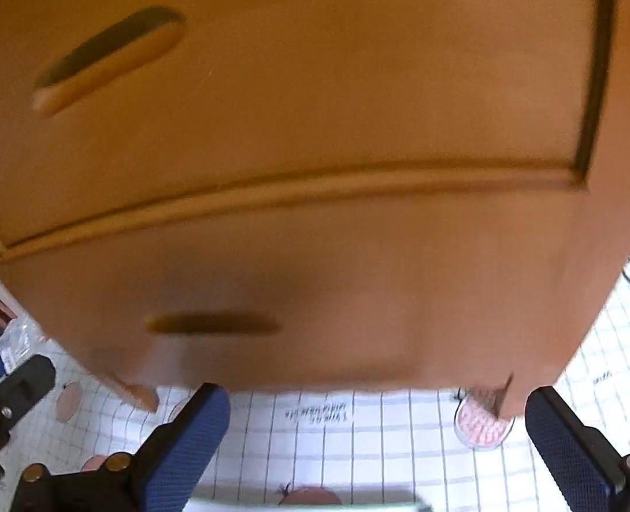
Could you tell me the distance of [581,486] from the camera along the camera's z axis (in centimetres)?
5.6

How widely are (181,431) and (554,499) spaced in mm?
317

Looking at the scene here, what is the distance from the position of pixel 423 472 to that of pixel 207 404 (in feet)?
0.817

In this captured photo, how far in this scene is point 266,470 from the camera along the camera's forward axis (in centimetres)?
30.0

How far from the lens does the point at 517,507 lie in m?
0.213

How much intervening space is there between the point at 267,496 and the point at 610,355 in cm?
39.4

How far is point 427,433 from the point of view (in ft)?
0.952

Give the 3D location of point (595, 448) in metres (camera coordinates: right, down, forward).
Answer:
(0.068, 0.048, 0.058)

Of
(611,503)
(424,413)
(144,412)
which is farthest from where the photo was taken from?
(144,412)

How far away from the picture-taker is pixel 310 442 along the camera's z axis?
312mm

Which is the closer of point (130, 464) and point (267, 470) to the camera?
point (130, 464)

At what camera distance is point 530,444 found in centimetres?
25.0

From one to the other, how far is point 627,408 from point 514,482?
0.153 meters

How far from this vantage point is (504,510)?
0.213 m

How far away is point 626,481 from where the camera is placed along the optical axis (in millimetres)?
44

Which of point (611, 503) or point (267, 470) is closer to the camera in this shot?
point (611, 503)

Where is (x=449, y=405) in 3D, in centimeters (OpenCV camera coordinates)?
(12.7, 14.6, 30.5)

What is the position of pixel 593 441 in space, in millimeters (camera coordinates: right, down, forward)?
(69, 47, 60)

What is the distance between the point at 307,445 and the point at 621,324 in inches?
15.26

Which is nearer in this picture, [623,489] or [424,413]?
[623,489]

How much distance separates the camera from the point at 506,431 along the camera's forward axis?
0.268 meters

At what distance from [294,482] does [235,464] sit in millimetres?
66

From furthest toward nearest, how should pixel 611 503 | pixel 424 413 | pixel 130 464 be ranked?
pixel 424 413
pixel 130 464
pixel 611 503
